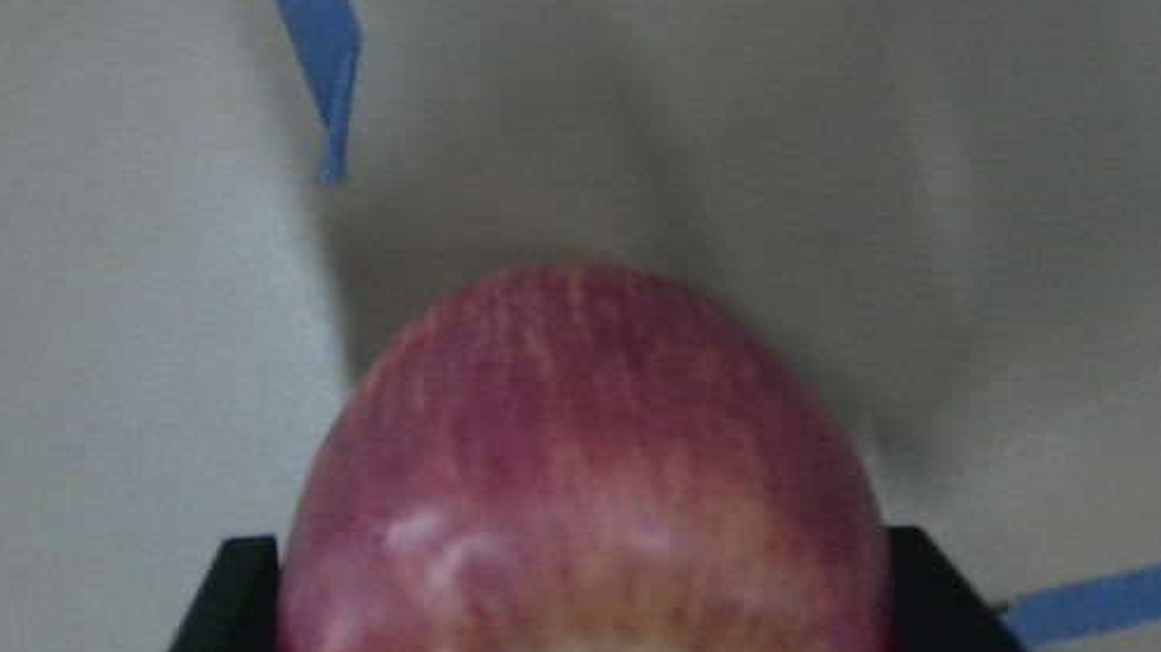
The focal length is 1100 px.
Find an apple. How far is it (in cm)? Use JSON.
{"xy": [582, 521], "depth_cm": 10.9}
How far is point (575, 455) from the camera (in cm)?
11.2
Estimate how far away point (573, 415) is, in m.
0.12
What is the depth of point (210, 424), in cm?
17.4
